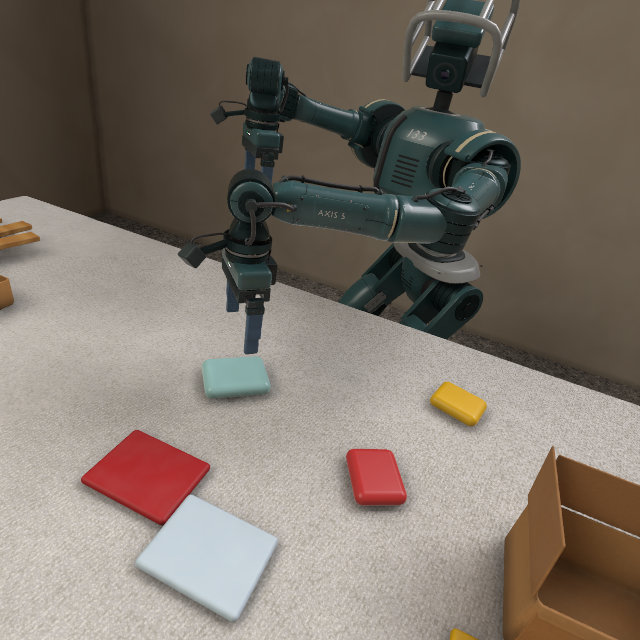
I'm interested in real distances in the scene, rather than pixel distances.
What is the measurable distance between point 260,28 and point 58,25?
1225 mm

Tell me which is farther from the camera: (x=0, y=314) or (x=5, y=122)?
(x=5, y=122)

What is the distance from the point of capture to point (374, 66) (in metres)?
2.120

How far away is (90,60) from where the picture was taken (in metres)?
2.703

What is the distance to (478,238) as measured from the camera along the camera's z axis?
7.525 feet

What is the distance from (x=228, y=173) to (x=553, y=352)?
2216 millimetres

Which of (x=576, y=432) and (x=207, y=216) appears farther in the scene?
(x=207, y=216)

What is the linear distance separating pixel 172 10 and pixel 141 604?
286.6 centimetres

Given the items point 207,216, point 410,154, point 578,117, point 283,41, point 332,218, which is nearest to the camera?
point 332,218

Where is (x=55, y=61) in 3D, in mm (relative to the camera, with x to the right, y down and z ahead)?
(-1557, -1522, 2508)

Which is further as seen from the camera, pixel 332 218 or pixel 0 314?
pixel 0 314

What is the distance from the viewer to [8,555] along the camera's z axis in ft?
1.504

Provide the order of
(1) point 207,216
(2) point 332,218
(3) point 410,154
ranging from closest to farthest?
(2) point 332,218 → (3) point 410,154 → (1) point 207,216

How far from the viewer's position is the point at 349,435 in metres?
0.686

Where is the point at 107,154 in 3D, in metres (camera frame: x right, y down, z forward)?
(-1.485, -1.157, 2.977)

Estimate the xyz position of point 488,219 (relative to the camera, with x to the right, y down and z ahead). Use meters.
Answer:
(0.883, -0.527, 2.233)

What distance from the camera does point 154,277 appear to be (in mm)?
1012

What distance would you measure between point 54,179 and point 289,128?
5.203 ft

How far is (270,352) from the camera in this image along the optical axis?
0.838 metres

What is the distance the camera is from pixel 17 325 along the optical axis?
783mm

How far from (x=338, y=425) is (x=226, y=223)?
239.9 cm

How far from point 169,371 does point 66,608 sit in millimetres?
375

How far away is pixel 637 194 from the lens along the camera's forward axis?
76.71 inches
